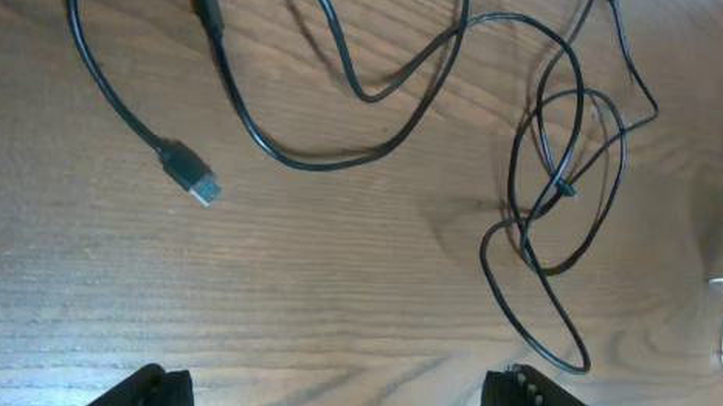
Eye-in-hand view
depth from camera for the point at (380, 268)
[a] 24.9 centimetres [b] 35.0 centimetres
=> b
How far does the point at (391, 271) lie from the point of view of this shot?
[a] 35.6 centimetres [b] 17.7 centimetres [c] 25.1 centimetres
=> a
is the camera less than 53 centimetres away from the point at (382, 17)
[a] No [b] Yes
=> b
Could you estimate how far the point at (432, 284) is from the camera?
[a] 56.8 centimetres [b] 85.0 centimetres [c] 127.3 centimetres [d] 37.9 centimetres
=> d
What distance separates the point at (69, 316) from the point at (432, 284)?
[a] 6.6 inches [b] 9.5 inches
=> b
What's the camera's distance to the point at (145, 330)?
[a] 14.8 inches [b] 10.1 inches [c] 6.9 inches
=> b
